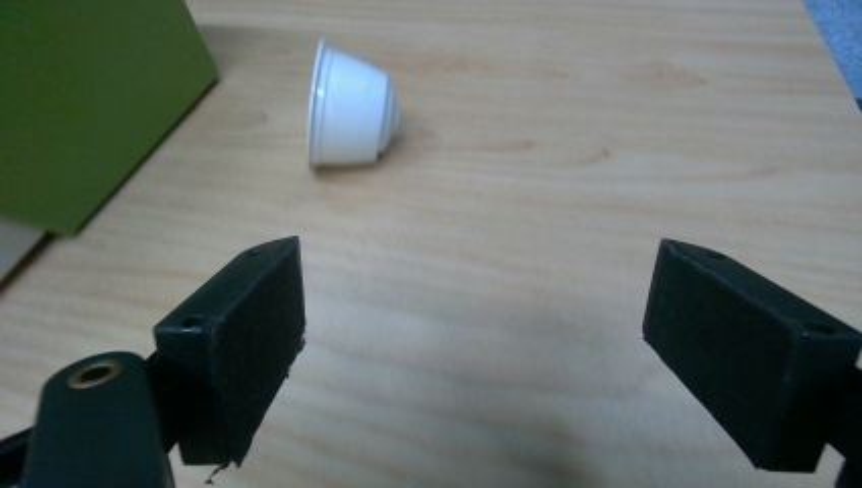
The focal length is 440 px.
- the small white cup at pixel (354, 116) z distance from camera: 17 cm
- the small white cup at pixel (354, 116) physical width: 3 cm
